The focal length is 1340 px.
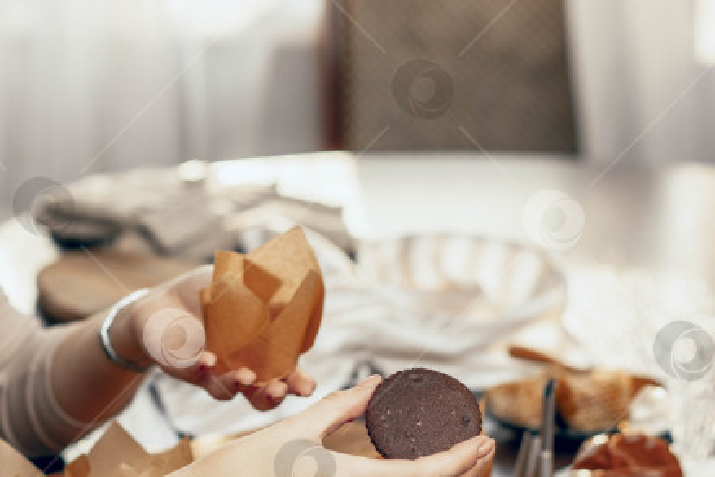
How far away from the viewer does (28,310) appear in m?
1.71

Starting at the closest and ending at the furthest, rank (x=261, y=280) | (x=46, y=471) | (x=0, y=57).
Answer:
1. (x=261, y=280)
2. (x=46, y=471)
3. (x=0, y=57)

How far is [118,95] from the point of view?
12.6 ft

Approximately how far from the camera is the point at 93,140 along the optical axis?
3848 mm

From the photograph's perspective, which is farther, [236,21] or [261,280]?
[236,21]

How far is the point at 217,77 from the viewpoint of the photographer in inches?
154

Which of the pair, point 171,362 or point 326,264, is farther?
point 326,264

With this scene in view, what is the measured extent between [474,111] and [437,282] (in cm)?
127

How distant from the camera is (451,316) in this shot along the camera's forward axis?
156cm

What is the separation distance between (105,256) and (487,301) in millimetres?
530

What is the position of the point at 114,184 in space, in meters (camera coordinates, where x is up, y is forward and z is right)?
(0.08, 1.98, -0.36)

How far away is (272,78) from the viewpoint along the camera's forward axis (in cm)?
394

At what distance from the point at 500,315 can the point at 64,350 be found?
51 centimetres

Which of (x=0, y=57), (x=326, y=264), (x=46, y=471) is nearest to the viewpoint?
(x=46, y=471)

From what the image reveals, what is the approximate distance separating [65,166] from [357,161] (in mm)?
1541

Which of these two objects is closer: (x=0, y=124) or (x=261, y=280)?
(x=261, y=280)

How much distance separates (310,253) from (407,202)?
117 cm

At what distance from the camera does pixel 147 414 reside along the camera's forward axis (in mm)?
1424

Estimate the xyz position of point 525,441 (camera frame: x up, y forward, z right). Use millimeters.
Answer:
(-182, 1210, 149)

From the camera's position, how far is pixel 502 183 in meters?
2.38

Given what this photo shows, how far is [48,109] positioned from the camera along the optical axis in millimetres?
3810

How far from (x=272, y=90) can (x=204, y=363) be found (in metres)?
2.89

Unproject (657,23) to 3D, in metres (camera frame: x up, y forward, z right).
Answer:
(0.62, 3.94, 0.86)
